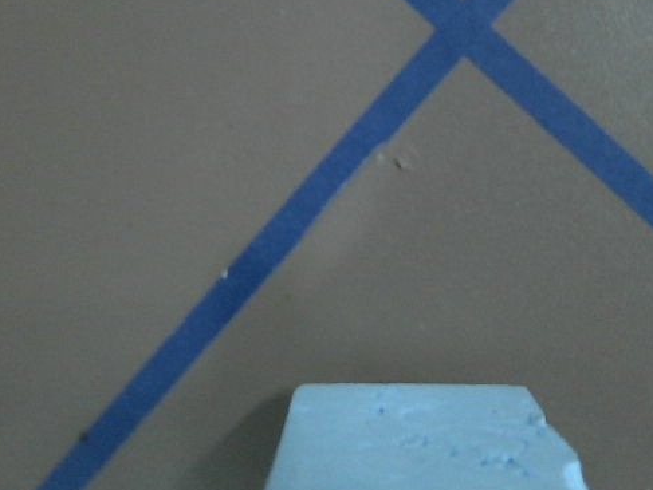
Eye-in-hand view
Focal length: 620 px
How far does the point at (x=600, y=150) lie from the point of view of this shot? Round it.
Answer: It's roughly 6 inches from the lens.
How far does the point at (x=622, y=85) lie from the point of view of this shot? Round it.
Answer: It's roughly 6 inches from the lens.
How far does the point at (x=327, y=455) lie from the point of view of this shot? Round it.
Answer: It's roughly 5 inches from the lens.
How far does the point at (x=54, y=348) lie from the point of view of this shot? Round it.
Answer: It's roughly 7 inches from the lens.
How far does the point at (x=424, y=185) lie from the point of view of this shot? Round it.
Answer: It's roughly 6 inches from the lens.
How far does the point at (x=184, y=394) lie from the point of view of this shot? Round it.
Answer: It's roughly 7 inches from the lens.
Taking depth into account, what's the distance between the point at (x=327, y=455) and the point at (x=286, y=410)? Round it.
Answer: approx 2 inches
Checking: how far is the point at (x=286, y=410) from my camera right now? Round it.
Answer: Around 7 inches.
